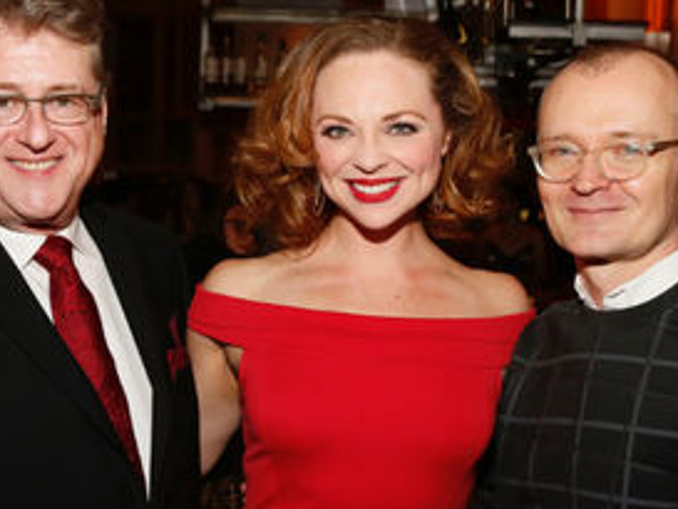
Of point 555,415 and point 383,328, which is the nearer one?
point 555,415

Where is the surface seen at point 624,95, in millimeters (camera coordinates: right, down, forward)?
(368, -204, 1585)

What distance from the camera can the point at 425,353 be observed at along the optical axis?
1933mm

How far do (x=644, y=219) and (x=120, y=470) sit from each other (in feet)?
2.55

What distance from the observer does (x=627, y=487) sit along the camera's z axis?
1501mm

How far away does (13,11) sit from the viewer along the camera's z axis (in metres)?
1.71

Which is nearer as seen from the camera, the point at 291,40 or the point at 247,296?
the point at 247,296

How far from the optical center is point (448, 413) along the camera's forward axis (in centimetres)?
189

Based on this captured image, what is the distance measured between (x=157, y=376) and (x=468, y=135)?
71 cm

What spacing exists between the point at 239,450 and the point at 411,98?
2.85ft

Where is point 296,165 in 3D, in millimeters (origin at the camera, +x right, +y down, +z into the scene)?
(-73, -154, 2137)

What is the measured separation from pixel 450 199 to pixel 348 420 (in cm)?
49

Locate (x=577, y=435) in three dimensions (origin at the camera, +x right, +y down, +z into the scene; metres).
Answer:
(0.31, 0.23, 1.57)

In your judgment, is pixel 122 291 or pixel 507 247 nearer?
pixel 122 291

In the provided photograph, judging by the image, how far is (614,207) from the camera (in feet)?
5.20

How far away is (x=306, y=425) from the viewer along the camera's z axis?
189 centimetres

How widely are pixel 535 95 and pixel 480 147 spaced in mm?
2129

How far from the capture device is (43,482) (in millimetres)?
1617

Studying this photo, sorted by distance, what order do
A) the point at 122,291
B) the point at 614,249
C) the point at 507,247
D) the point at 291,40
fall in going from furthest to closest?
the point at 291,40 → the point at 507,247 → the point at 122,291 → the point at 614,249

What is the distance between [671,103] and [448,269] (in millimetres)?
607

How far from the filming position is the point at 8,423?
1.60m

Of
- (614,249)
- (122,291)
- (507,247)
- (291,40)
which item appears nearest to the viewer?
(614,249)

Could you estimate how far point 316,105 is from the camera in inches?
79.3
